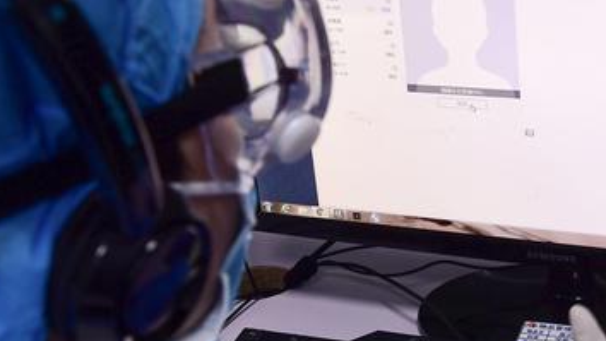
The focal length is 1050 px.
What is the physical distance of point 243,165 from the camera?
663 millimetres

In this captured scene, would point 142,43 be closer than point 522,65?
Yes

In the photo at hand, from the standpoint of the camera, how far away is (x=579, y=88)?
88 centimetres

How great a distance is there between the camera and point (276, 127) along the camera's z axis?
0.69 m

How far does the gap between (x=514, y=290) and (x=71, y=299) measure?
0.63 meters

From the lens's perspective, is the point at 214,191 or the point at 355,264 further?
the point at 355,264

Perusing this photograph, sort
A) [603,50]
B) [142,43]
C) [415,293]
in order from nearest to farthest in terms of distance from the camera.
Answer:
[142,43], [603,50], [415,293]

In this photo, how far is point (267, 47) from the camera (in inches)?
26.8

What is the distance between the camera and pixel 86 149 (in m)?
0.49

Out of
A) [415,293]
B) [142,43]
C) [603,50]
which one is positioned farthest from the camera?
[415,293]

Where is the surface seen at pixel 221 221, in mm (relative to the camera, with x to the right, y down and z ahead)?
(-49, 31, 648)

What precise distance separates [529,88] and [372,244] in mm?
244

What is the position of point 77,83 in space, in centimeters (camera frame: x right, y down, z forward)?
(-10, -4, 47)

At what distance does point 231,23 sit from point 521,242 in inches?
17.0

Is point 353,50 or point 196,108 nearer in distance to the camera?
point 196,108

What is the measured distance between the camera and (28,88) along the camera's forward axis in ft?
1.64

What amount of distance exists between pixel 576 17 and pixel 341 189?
29cm

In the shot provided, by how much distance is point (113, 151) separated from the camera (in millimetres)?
486

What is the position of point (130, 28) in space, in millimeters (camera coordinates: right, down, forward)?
(-85, -70, 530)

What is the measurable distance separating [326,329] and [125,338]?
511mm

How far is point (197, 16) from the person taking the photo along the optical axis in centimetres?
59

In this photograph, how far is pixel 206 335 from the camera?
2.21ft

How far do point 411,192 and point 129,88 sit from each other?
20.3 inches
